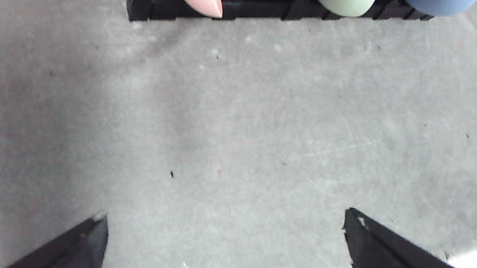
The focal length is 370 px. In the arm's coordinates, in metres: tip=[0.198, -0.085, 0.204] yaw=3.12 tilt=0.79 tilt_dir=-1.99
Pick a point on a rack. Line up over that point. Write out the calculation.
Rack: pixel (144, 7)
Going straight down, the gripper lands at: (141, 250)
Offset right in the picture: about -0.018 m
Offset up in the picture: about 0.198 m
Picture right, in the arm's axes = (cos(yaw), sin(yaw)) = (cos(3.12), sin(3.12)) = (-1.000, 0.022)
Picture up, in the arm's axes = (-sin(yaw), cos(yaw)) = (-0.022, -1.000)
Move = offset right * picture right + offset up * picture up = -0.018 * (-1.000, 0.022) + 0.198 * (-0.022, -1.000) = (0.014, -0.198) m
Target = tip + move = (0.198, -0.085) + (0.014, -0.198) = (0.212, -0.283) m
Length of the move = sqrt(0.014^2 + (-0.198)^2) = 0.198 m
Lined up to begin with (within 0.02 m)? 0.198 >= 0.02, so no
